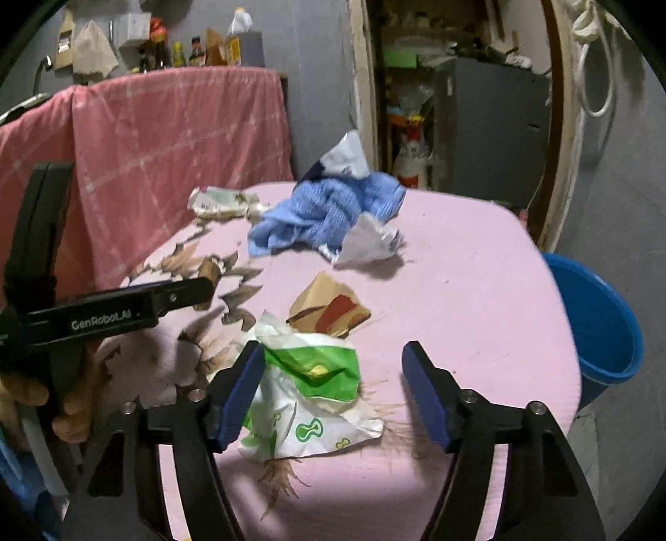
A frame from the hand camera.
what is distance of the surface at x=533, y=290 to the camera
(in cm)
17.2 centimeters

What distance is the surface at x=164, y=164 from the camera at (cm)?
29.5 centimeters

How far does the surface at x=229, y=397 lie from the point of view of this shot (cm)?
7.5 centimeters

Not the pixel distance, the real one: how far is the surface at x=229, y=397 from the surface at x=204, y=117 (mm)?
460 millimeters

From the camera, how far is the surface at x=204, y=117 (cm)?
34.5 centimeters

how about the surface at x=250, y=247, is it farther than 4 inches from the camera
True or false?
True

